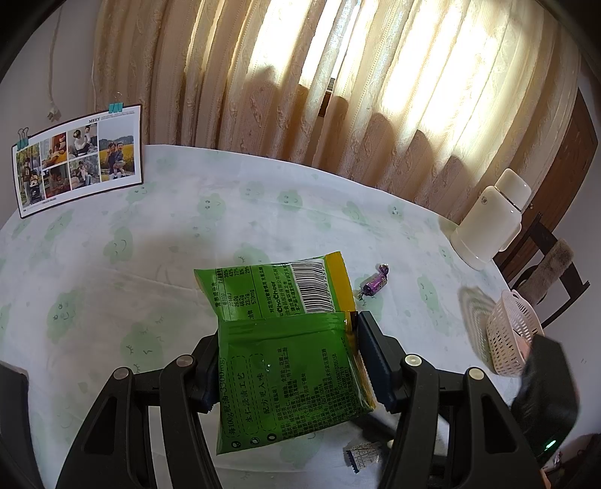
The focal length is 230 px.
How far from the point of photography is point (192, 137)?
764mm

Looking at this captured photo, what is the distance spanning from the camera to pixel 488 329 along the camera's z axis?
29.5 cm

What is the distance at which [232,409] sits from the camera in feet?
0.234

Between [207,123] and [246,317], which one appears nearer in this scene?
[246,317]

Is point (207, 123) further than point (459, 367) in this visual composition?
Yes

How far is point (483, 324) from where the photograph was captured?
1.051ft

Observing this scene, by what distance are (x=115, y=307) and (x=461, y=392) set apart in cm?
28.4

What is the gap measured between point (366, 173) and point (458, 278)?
27.14 inches

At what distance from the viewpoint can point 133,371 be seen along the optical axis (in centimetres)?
15.2

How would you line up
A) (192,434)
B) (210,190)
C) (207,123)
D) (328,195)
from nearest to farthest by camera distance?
(192,434), (210,190), (328,195), (207,123)

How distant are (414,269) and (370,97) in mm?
608

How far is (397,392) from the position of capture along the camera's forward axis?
0.066m

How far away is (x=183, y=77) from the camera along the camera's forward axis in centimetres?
57.8

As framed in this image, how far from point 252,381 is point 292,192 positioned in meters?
0.371

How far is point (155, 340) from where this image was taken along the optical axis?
0.591 ft

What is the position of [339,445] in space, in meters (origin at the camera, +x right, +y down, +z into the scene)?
(0.037, 0.174, 0.157)

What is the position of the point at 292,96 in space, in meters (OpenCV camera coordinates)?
(-0.023, -0.548, 0.662)
